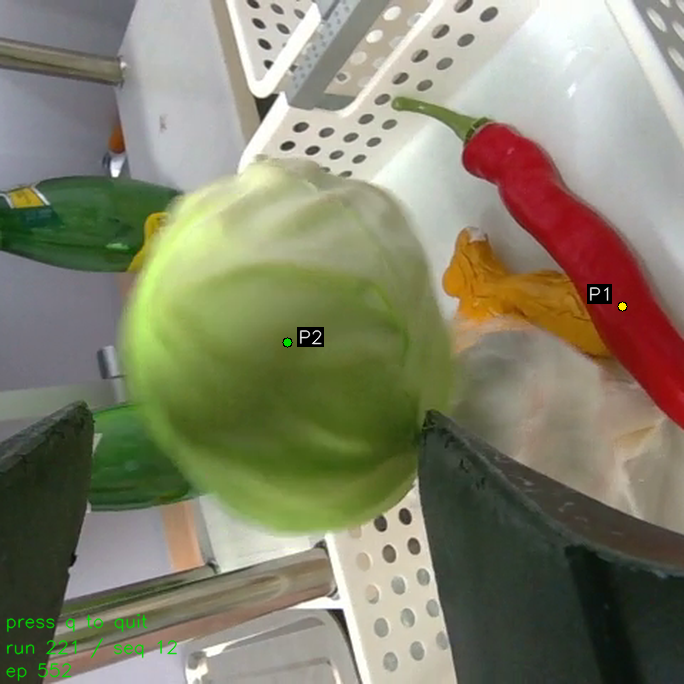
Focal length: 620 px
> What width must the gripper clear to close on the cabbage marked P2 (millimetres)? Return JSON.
{"result_mm": 76}
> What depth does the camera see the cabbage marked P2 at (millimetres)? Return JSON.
{"result_mm": 131}
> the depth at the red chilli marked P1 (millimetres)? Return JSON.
{"result_mm": 219}
